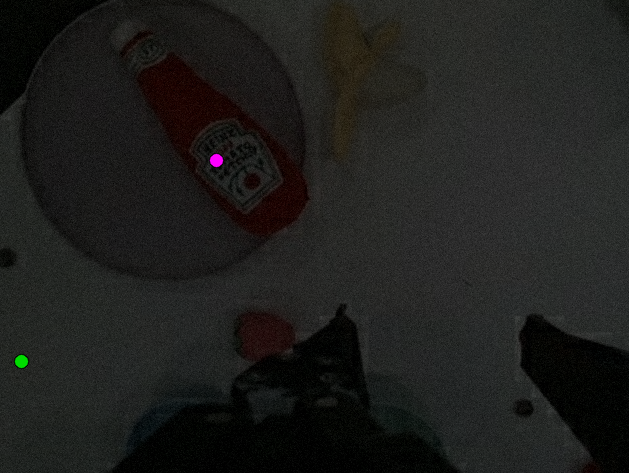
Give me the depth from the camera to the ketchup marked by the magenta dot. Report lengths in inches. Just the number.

19.4

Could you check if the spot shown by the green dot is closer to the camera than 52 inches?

yes

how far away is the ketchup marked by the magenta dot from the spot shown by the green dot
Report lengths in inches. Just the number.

10.2

